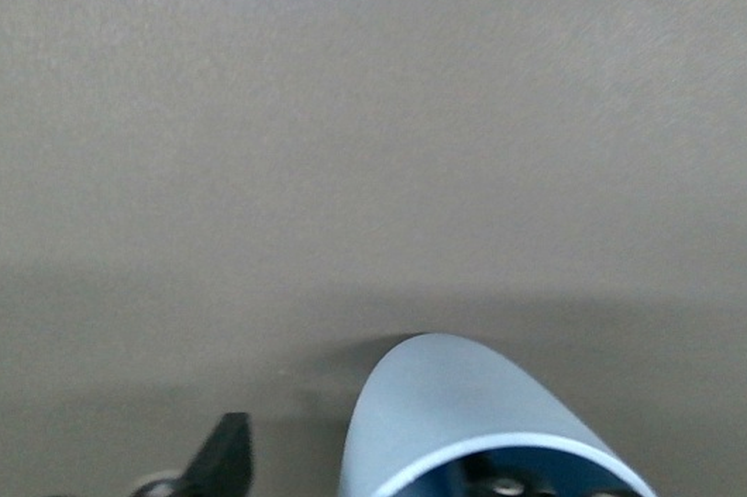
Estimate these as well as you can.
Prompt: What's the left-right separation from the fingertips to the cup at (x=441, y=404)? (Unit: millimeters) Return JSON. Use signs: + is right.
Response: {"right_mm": 25}

